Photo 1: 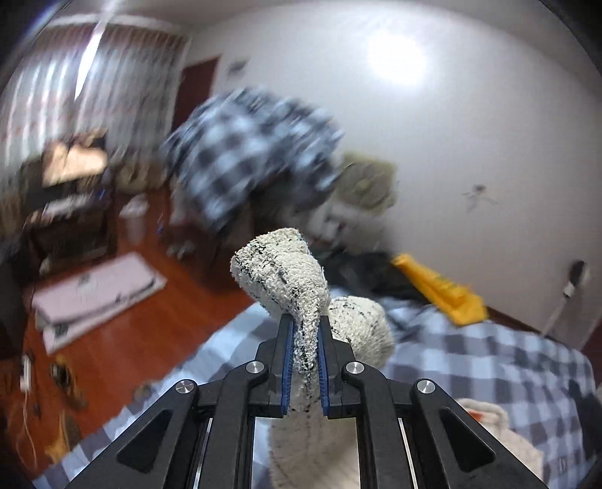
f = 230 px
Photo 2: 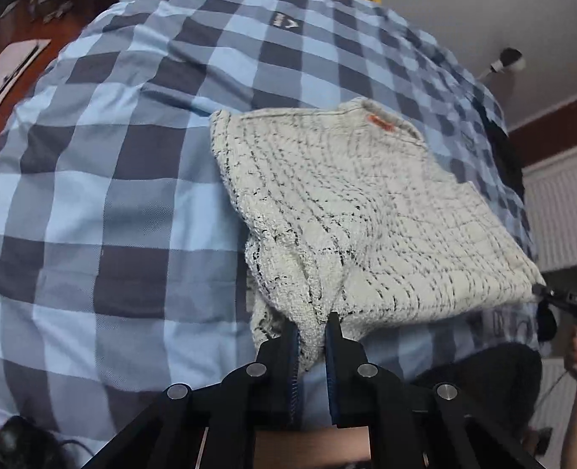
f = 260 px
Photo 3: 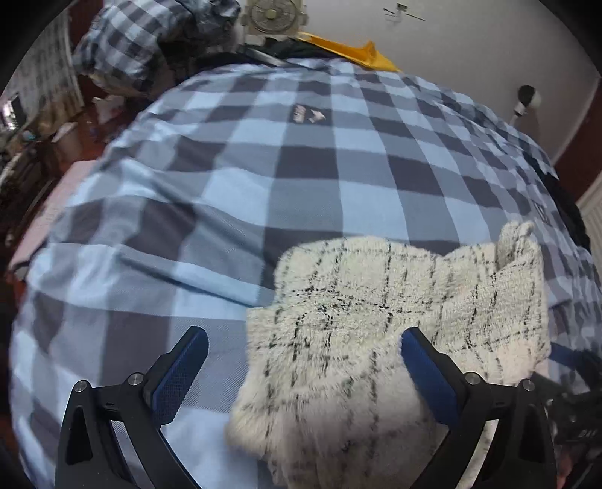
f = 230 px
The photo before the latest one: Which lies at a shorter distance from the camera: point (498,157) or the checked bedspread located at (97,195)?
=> checked bedspread located at (97,195)
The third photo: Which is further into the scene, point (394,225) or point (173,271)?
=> point (394,225)
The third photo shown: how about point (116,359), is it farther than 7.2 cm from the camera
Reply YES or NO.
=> YES.
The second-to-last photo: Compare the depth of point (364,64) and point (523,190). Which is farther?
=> point (523,190)
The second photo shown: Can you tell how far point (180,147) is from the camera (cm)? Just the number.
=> 26.3
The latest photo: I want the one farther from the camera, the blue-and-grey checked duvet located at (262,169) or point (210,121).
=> point (210,121)
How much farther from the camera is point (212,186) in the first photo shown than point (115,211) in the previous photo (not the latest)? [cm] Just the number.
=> 74.1
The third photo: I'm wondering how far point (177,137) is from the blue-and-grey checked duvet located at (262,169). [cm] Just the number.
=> 17.5
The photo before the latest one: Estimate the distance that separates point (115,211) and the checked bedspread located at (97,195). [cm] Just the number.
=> 3.0
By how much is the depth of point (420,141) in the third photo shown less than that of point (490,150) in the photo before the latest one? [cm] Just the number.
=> 32.1
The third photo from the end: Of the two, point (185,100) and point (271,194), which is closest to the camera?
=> point (271,194)
